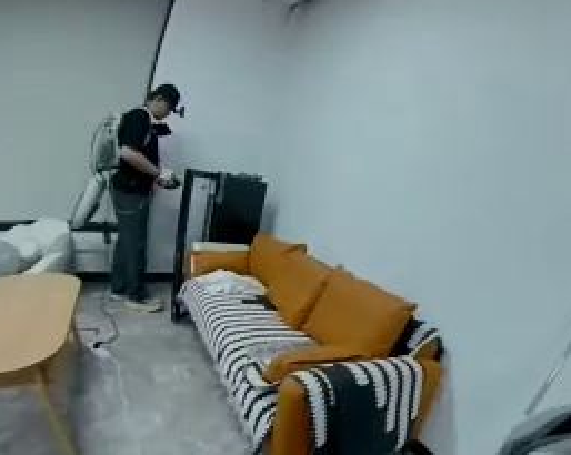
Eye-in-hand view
(1) In this image, which is closer: pixel column 152, row 274 or pixel column 334, row 433?
1) pixel column 152, row 274
2) pixel column 334, row 433
Solution: 2
(2) depth of pixel column 125, row 149 relative to pixel column 207, row 311, how much more
1) 0.42 m
2) 0.67 m
Solution: 2
(3) I need to know which is nearer the camera, pixel column 405, row 205 or pixel column 381, row 27.
1) pixel column 405, row 205
2) pixel column 381, row 27
Solution: 1
(4) depth from camera for pixel column 552, row 229
1) 0.90 m
2) 1.42 m
Solution: 1
